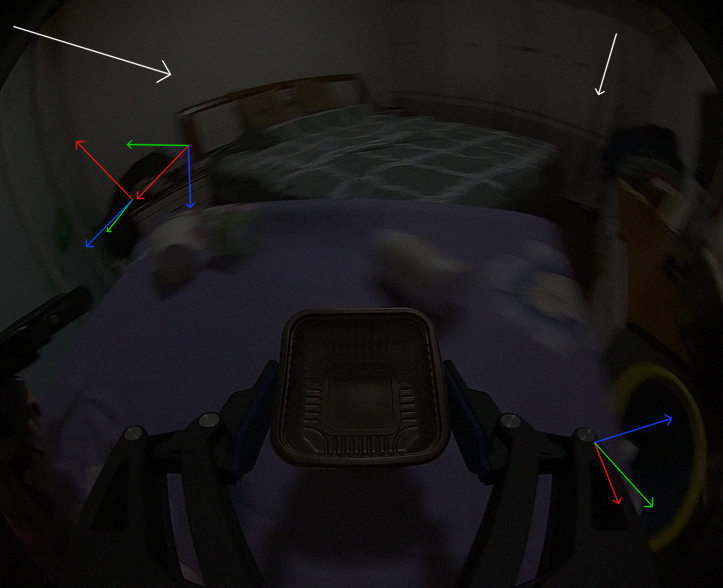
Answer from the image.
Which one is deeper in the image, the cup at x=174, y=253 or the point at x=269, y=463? The cup at x=174, y=253.
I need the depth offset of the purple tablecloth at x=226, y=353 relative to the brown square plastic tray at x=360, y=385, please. 9.6 centimeters.
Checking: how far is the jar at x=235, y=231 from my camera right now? 28.9 centimeters.
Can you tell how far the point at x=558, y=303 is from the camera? 21.6 centimeters.
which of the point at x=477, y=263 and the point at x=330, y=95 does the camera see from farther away The point at x=330, y=95.
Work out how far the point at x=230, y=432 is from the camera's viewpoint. 6.6 centimeters.
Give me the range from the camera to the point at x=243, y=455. 6.3 centimeters.
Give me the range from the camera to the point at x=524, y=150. 122.4 centimeters.
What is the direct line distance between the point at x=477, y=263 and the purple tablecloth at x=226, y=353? 25.4 centimeters.
